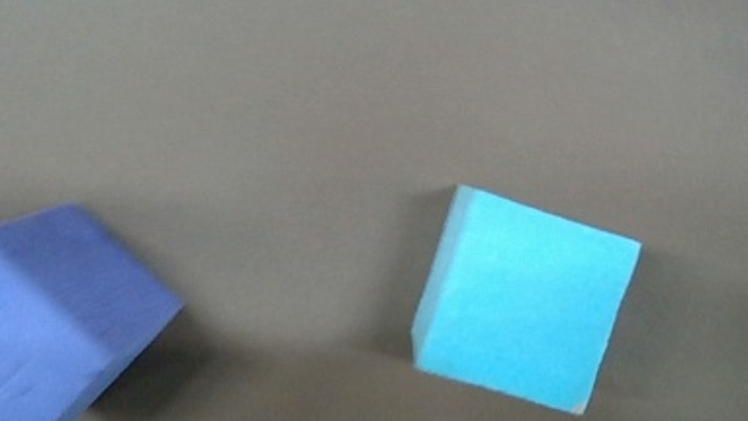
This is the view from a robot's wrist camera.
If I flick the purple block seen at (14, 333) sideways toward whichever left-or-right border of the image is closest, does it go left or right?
left

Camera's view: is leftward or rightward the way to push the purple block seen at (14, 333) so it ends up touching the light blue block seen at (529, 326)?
rightward

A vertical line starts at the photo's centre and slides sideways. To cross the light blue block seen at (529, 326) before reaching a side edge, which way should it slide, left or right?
right

